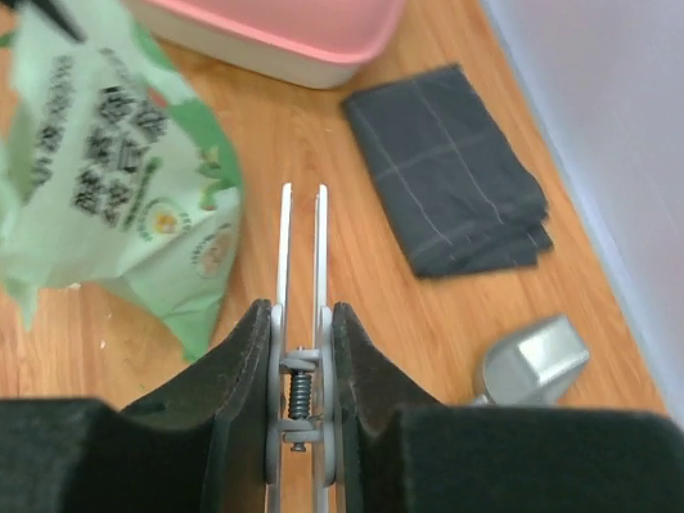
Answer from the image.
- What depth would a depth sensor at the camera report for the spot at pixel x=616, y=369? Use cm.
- 57.5cm.
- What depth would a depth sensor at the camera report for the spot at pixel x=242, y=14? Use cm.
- 49.6cm.
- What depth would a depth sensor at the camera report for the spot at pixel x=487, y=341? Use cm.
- 54.3cm.
